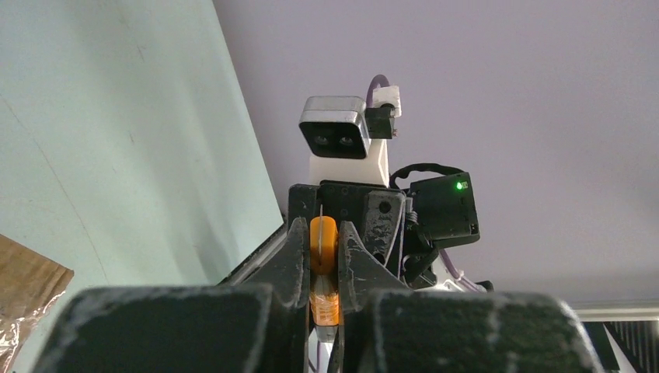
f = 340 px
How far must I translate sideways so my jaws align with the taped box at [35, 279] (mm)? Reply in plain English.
With respect to the gripper tips, the lateral displacement of the taped box is 169 millimetres left.

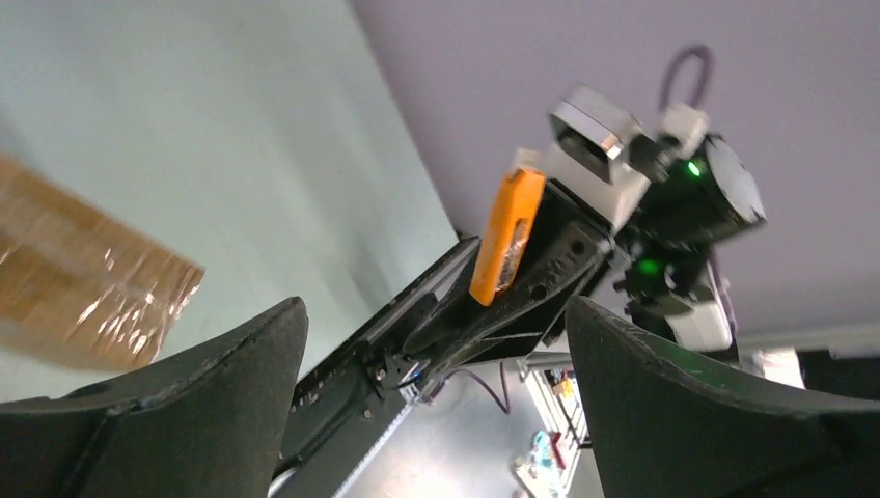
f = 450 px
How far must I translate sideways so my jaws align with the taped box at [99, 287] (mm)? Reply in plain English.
With respect to the gripper tips, the lateral displacement of the taped box is 198 millimetres left.

